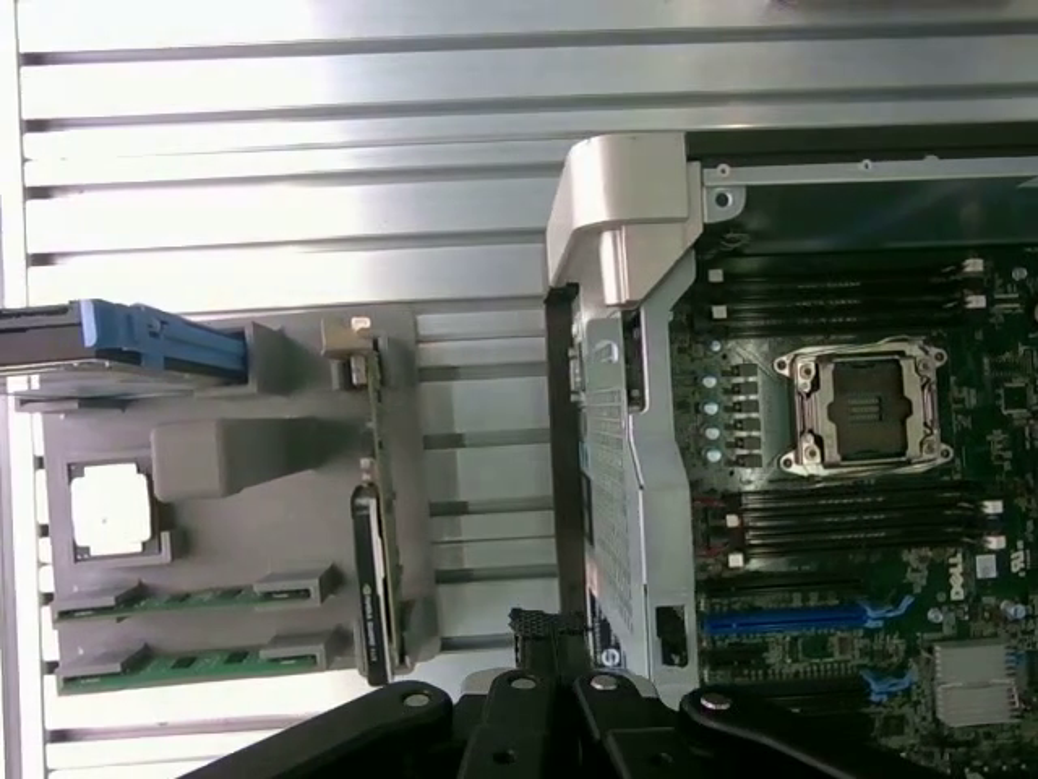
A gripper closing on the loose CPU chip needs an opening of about 5cm.
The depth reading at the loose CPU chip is 35cm.
